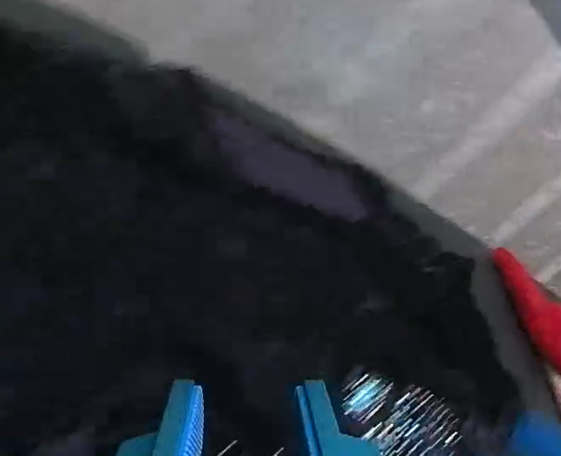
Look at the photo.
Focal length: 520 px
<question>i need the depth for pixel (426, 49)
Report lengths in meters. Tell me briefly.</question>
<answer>The depth of pixel (426, 49) is 0.445 m.</answer>
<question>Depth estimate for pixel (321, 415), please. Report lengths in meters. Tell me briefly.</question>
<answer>The distance from the camera to pixel (321, 415) is 0.104 m.</answer>
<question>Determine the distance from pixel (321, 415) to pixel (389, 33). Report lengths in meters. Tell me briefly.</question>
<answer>distance from pixel (321, 415) to pixel (389, 33) is roughly 0.395 m</answer>
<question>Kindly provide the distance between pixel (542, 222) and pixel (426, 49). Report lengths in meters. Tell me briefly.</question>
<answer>The straight-line distance between pixel (542, 222) and pixel (426, 49) is 0.366 m.</answer>
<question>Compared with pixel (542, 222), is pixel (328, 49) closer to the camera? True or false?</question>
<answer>true</answer>
